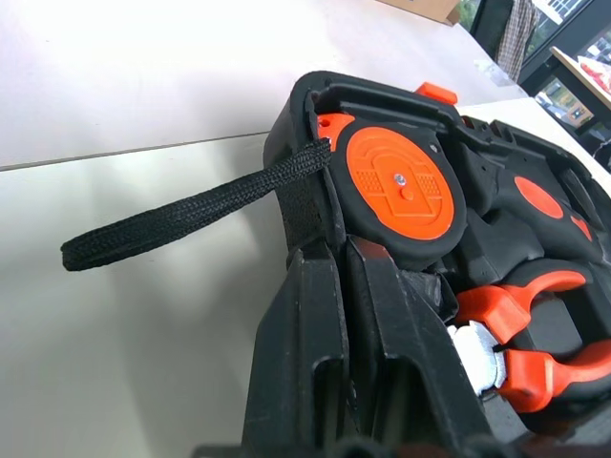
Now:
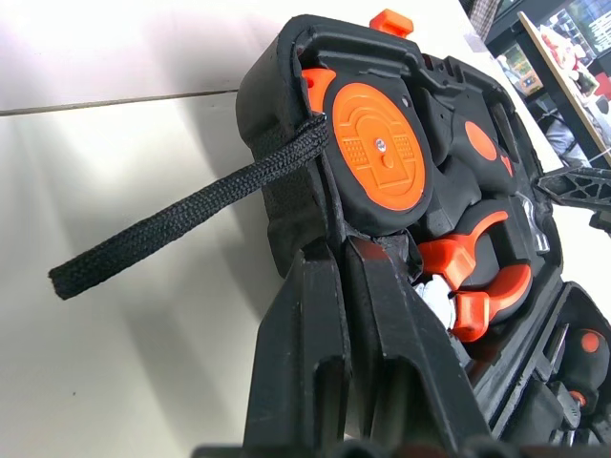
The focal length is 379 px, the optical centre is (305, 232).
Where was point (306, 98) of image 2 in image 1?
moved
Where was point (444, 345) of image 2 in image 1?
on the gripper
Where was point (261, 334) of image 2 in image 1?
on the gripper
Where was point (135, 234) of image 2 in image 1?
on the gripper
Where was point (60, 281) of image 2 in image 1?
on the gripper
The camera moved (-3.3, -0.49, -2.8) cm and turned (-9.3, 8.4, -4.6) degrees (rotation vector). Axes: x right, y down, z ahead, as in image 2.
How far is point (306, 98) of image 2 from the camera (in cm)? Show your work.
Match in image 1: it moved, so can't triangulate
Estimated depth ≈ 10.3 cm
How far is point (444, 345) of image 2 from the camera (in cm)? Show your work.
Match in image 1: it moves with the camera, so can't triangulate
Estimated depth ≈ 6.2 cm
